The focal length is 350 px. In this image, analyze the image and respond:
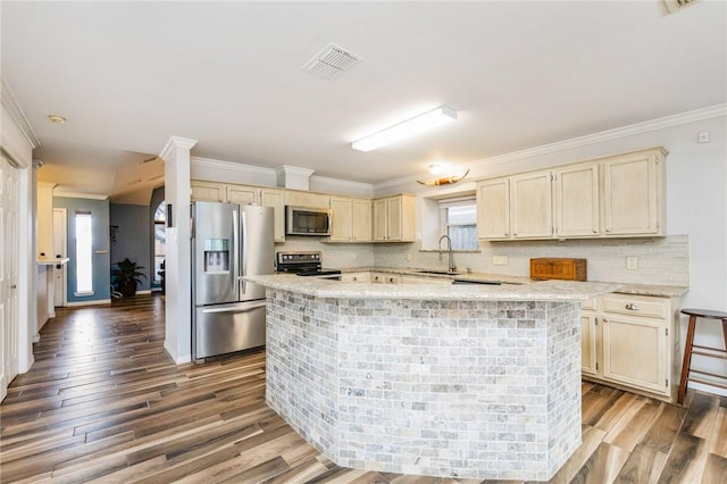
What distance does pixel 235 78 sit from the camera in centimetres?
245

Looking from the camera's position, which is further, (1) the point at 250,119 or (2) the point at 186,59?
(1) the point at 250,119

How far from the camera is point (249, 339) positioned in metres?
4.21

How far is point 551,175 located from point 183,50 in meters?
3.54

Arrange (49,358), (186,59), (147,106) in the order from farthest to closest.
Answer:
1. (49,358)
2. (147,106)
3. (186,59)

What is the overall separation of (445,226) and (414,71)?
11.5ft

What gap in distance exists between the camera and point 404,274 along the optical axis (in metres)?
5.02

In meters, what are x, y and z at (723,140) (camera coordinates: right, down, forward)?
(3.06, -0.87, 3.01)

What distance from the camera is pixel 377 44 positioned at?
205 centimetres

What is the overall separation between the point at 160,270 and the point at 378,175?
26.2 feet

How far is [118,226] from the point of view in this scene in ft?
30.6

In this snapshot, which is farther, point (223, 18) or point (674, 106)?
point (674, 106)

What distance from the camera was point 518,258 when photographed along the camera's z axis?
4336mm

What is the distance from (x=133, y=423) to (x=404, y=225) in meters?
4.07

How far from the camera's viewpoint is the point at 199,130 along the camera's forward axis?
11.4 feet

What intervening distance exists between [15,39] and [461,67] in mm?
2605

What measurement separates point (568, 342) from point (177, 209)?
3.78 metres

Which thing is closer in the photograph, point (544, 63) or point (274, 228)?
point (544, 63)

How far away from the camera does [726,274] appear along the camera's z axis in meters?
2.96

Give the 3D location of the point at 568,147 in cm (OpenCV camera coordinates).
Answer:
(226, -105, 389)

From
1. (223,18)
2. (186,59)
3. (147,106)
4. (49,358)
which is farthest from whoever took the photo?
(49,358)

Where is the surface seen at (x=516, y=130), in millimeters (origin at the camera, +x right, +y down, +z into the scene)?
(1528, -1119, 3527)

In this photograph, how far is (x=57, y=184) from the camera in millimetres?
6547
